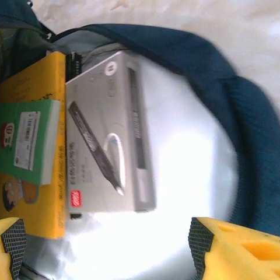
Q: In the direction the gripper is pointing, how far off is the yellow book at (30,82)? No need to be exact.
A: That'd be 9 inches.
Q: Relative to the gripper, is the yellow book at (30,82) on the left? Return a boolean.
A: true
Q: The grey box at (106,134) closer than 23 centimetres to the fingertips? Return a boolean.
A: true
